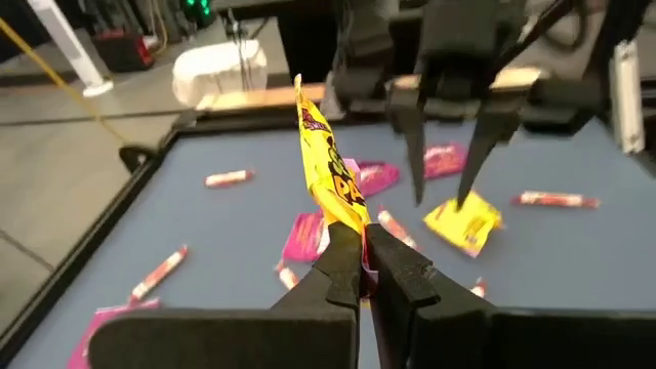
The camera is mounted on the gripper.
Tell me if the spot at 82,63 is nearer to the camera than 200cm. nope
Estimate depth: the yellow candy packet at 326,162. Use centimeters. 11.9cm from the camera.
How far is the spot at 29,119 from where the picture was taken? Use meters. The camera is 3.153m from the spot at 29,119.
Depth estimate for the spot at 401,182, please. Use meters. Approximately 0.465m.
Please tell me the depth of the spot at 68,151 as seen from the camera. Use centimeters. About 254.4cm from the camera.
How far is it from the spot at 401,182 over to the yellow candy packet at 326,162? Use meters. It comes to 0.360m.
